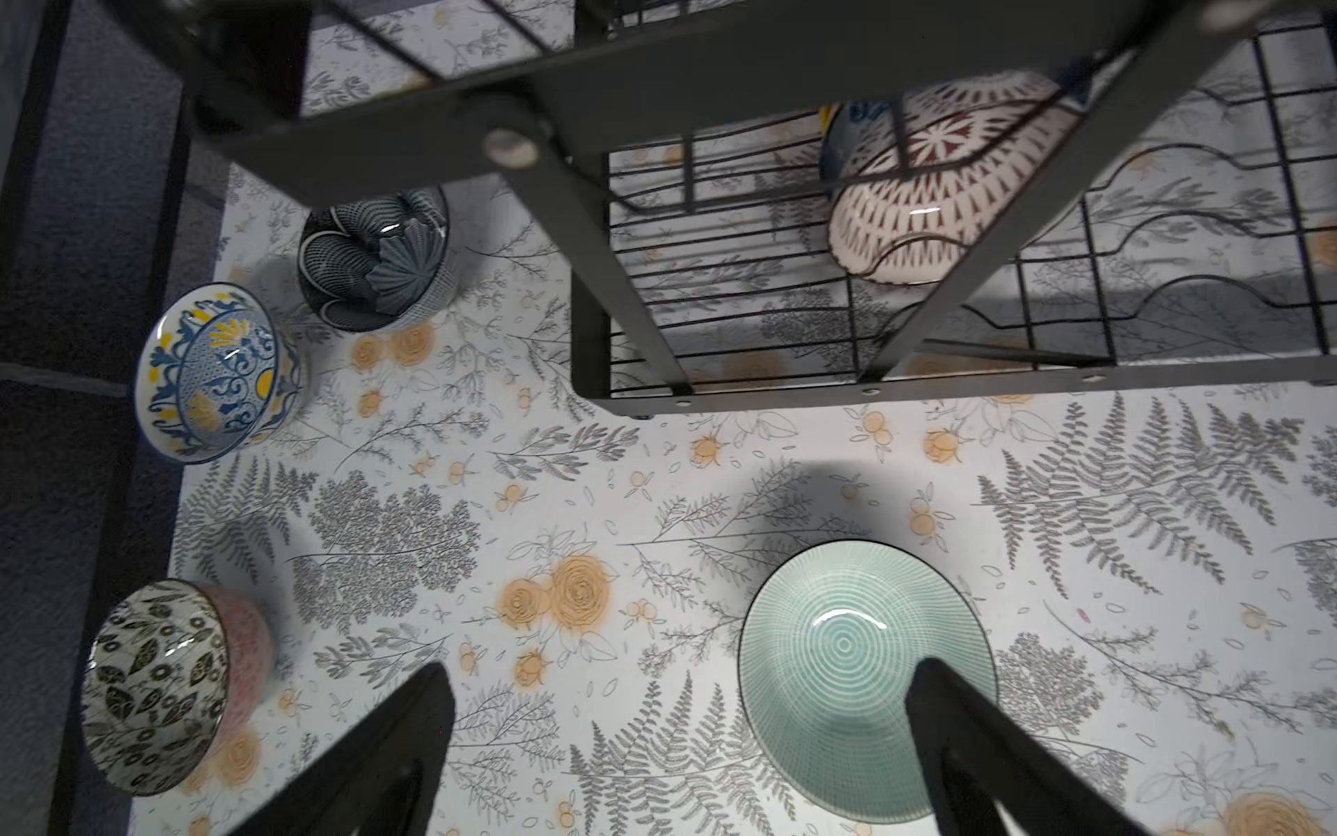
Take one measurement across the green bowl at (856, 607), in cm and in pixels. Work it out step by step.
True span: about 12.0 cm
Edge pixels: (794, 785), (926, 564)
Span in pixels = sqrt((926 - 794)^2 + (785 - 564)^2) = 257 px
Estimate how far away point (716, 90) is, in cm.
7.1
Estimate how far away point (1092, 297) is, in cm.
26.7
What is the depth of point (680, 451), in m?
0.305
